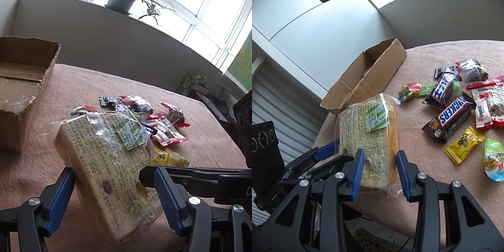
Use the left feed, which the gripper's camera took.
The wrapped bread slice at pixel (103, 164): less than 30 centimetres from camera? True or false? True.
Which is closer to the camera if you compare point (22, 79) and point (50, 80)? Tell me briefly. Point (22, 79), by the look of it.
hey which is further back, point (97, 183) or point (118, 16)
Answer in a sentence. The more distant is point (118, 16).
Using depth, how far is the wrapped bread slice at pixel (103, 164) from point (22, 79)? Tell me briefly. Close to 24.8 centimetres.
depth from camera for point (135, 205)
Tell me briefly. Looks like 10.8 centimetres.
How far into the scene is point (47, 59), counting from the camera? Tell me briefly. Looks like 29.8 centimetres.
